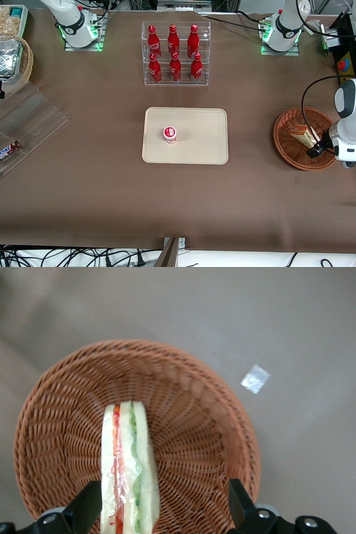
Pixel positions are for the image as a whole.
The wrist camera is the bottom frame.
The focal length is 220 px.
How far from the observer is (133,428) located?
0.797ft

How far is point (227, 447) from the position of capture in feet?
0.886

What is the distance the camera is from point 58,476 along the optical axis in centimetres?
29.9

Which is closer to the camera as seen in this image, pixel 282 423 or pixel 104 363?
pixel 104 363

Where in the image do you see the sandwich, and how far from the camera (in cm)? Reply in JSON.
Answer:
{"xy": [127, 473], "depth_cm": 21.3}

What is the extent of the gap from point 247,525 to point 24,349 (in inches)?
13.74

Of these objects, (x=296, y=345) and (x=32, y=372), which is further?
(x=32, y=372)

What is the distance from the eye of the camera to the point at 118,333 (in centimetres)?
28.7

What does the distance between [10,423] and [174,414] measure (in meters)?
0.248

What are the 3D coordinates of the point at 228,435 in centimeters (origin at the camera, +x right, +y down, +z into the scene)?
(5.8, 3.8, 25.9)

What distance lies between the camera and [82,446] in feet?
0.975

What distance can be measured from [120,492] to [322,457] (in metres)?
0.258

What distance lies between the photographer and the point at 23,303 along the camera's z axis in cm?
29.3

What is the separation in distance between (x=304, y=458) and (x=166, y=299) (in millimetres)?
277

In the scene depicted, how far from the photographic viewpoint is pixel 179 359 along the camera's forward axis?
22.8 cm

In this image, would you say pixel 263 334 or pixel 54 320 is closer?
pixel 263 334

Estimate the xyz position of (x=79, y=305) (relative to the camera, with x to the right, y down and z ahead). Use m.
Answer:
(-0.134, -0.132, 0.287)

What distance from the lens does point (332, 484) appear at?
28.7 cm
